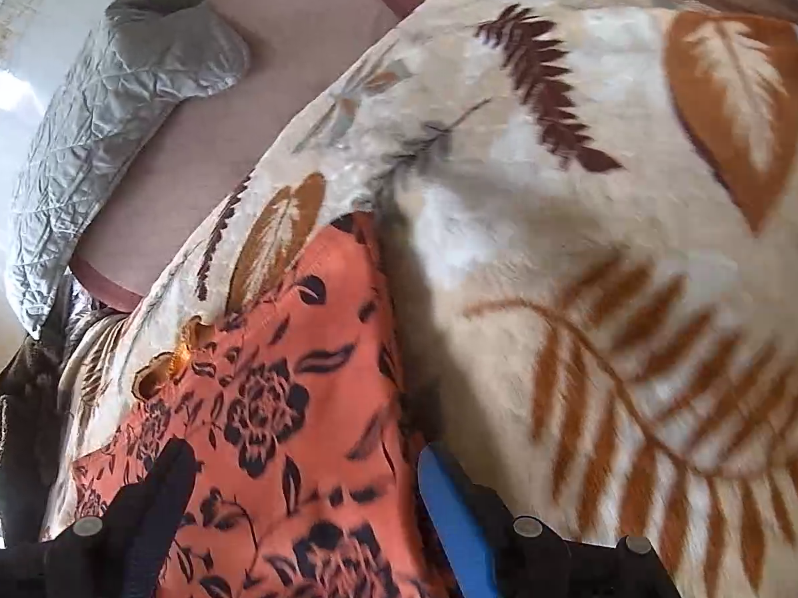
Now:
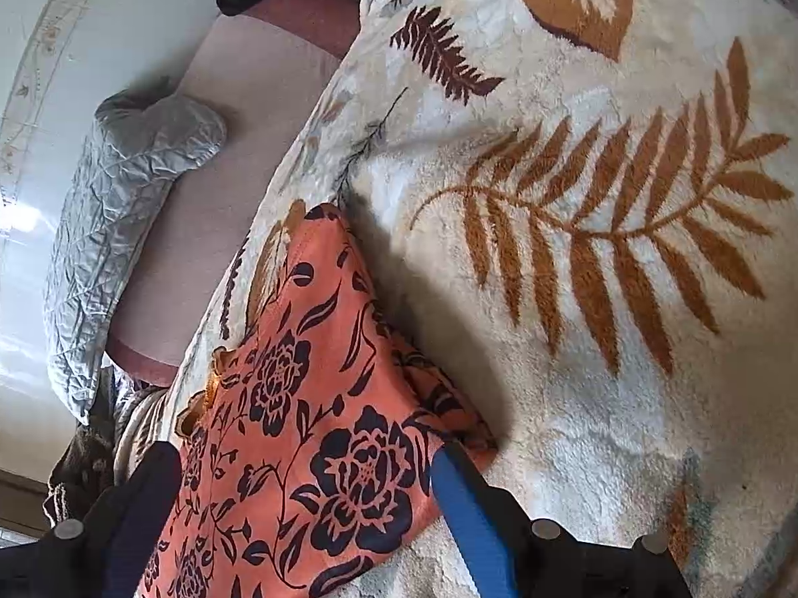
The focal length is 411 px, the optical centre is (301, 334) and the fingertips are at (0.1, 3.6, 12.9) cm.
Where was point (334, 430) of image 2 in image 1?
[327, 522]
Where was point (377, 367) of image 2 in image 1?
[391, 494]
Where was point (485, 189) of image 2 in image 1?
[576, 329]
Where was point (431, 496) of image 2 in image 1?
out of view
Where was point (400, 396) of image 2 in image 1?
[407, 544]
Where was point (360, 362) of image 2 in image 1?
[371, 468]
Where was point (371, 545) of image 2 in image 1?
out of view
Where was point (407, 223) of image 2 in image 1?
[463, 305]
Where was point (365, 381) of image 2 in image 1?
[372, 495]
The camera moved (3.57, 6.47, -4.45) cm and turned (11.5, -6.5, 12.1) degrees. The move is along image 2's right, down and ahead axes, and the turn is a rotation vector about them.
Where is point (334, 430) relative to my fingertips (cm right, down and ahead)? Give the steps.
Same point in image 1: (327, 522)
Lens distortion: small
Corrected for the turn = (327, 522) rotated by (-11.5, 6.5, -12.1) degrees = (435, 621)
Disparity in y = 621 - 430 = 191 px
Pixels from centre = 621 - 334 = 287 px
Depth = (focal length · move down - pixels from centre · move ahead) / disparity = (411 · 6.47 - 287 · (-4.45)) / 191 = (2659.17 - (-1277.15)) / 191 = 3936.32 / 191 = 20.6 cm
Right of the camera = (x - centre x) · depth / focal length = (334 - 301) · 20.6 / 411 = 1.7 cm
Down from the camera = (y - centre y) · depth / focal length = (430 - 334) · 20.6 / 411 = 4.8 cm
Offset = (right, down, depth) - fingertips = (1.7, 4.8, 20.6) - (0.1, 3.6, 12.9) = (1.6, 1.2, 7.7) cm
If I closed now, would that point be between the fingertips? no
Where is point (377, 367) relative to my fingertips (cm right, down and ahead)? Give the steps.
Same point in image 1: (391, 494)
Lens distortion: small
Corrected for the turn = (391, 494) rotated by (-11.5, 6.5, -12.1) degrees = (500, 575)
Disparity in y = 575 - 367 = 208 px
Pixels from centre = 575 - 334 = 241 px
Depth = (focal length · move down - pixels from centre · move ahead) / disparity = (411 · 6.47 - 241 · (-4.45)) / 208 = (2659.17 - (-1072.45)) / 208 = 3731.62 / 208 = 17.9 cm
Right of the camera = (x - centre x) · depth / focal length = (377 - 301) · 17.9 / 411 = 3.3 cm
Down from the camera = (y - centre y) · depth / focal length = (367 - 334) · 17.9 / 411 = 1.4 cm
Offset = (right, down, depth) - fingertips = (3.3, 1.4, 17.9) - (0.1, 3.6, 12.9) = (3.2, -2.2, 5.0) cm
If I closed now, would that point be between the fingertips? no
